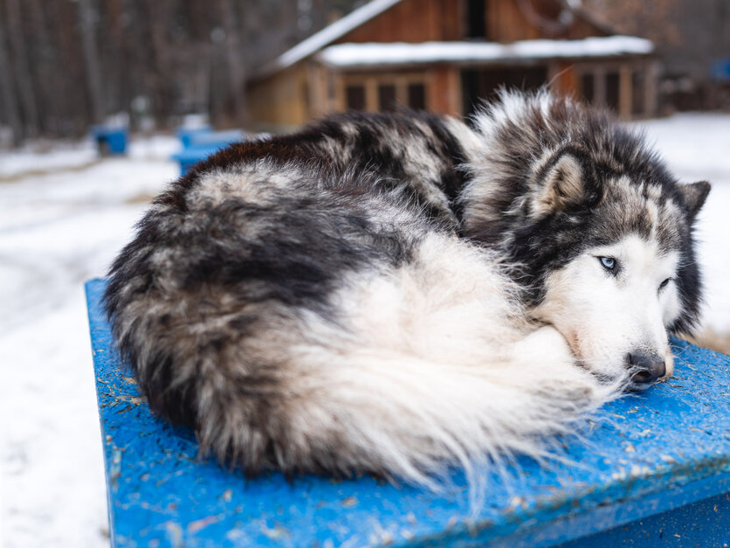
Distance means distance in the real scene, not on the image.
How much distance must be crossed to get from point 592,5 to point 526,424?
2543cm

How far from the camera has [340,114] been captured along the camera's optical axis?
240cm

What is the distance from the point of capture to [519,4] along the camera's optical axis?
59.1ft

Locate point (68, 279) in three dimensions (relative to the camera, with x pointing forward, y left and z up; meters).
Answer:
(5.80, 2.61, -0.04)

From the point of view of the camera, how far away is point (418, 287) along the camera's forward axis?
4.96 ft

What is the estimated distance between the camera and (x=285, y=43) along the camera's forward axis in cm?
3324

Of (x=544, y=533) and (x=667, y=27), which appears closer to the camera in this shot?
(x=544, y=533)

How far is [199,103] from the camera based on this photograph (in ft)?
141

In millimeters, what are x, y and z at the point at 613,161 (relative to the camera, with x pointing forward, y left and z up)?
(1872, -773, 350)

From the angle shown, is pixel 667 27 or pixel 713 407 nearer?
pixel 713 407

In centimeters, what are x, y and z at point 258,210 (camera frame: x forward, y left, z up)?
(147, 24, 15)

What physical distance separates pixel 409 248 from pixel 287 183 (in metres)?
0.36

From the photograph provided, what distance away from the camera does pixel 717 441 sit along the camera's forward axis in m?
1.17

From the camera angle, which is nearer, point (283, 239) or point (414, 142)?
point (283, 239)

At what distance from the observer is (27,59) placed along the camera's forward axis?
85.1 ft

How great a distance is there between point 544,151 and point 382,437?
126 cm

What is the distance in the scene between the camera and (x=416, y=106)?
1726 cm

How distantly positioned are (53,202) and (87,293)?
8.34 metres

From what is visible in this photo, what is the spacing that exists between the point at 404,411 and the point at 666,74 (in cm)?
2834

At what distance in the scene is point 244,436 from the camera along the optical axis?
1108 millimetres

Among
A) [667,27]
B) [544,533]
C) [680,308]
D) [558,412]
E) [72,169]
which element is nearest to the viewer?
[544,533]

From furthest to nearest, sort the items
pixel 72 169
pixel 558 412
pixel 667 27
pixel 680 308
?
pixel 667 27
pixel 72 169
pixel 680 308
pixel 558 412

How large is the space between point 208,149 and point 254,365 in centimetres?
561
